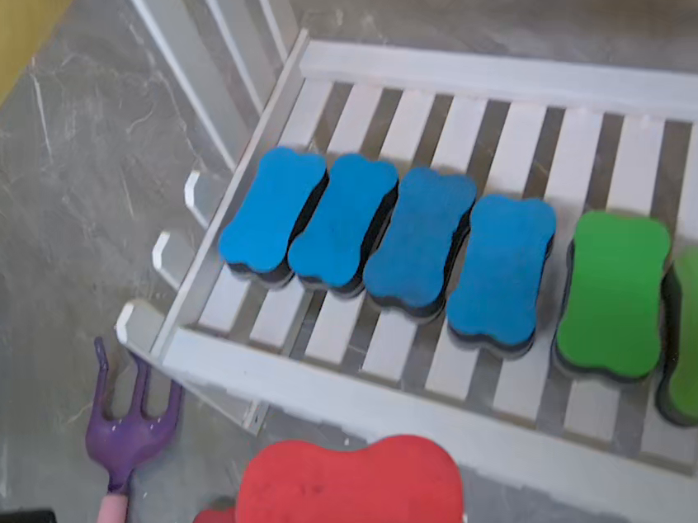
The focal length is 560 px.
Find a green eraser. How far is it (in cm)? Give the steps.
Pixel: (606, 341)
Edges: (603, 375), (626, 216)
Size in pixels = sqrt((626 - 603)^2 + (375 - 216)^2) = 161 px
Physical size: about 7.1 cm
Distance = focal length * physical size / size in pixels = 560 * 7.1 / 161 = 24.7 cm
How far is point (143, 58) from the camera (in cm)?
60.0
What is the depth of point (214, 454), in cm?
41.0
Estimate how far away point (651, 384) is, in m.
0.239
